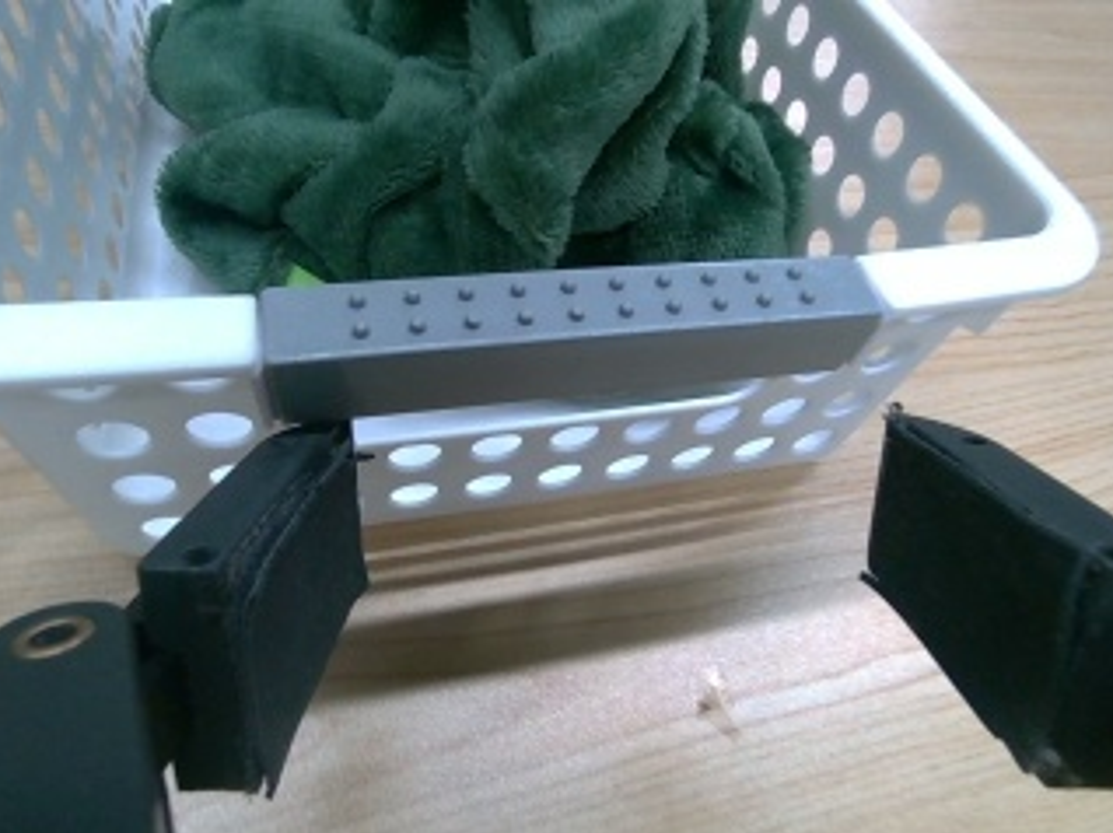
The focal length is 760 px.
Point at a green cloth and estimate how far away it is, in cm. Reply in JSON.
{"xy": [481, 120], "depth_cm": 13.6}
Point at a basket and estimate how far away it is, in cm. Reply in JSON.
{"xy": [8, 330], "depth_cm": 8.1}
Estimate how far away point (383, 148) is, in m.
0.152
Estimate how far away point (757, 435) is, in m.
0.153
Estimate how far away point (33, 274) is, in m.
0.129
